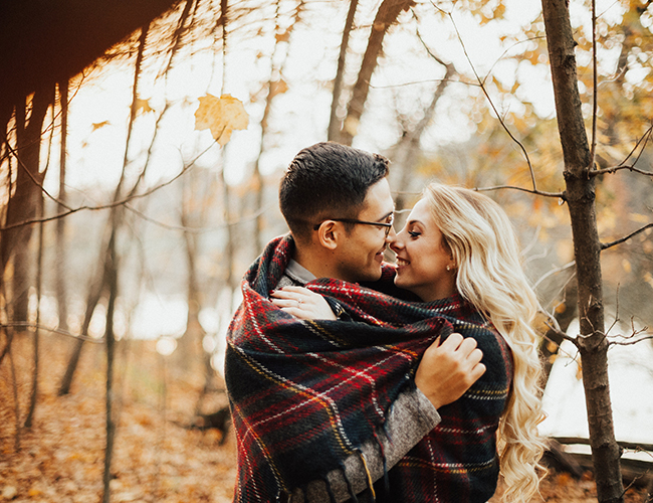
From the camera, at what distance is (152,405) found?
5324 mm

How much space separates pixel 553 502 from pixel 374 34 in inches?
147

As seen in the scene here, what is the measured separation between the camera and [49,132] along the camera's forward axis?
1733 millimetres

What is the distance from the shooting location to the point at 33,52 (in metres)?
1.36

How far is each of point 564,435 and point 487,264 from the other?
329cm

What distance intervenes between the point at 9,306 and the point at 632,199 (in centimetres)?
469

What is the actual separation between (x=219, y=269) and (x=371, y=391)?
7000 millimetres

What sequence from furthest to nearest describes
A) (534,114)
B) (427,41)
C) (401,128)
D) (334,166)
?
(401,128) > (534,114) > (427,41) > (334,166)

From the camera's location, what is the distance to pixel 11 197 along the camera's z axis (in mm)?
1846

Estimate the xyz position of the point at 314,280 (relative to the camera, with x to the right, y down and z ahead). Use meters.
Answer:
(-0.04, 0.11, 1.62)

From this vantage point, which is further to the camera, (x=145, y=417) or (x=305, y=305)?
(x=145, y=417)

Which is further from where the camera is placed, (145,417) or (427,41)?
(145,417)

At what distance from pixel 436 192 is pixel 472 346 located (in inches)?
24.3

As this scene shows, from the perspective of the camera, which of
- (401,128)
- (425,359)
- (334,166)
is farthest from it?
(401,128)

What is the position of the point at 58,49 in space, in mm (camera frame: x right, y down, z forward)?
(-881, -663, 1394)

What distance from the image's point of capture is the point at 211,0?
1759mm

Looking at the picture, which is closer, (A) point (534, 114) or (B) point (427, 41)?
(B) point (427, 41)

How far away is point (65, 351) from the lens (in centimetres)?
548

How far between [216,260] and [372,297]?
710 cm

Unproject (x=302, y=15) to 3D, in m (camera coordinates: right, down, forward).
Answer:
(-0.14, -1.37, 2.46)

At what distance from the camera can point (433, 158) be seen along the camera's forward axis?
450 centimetres

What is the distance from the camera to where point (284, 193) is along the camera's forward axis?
1734mm

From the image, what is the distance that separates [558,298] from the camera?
3.58 metres
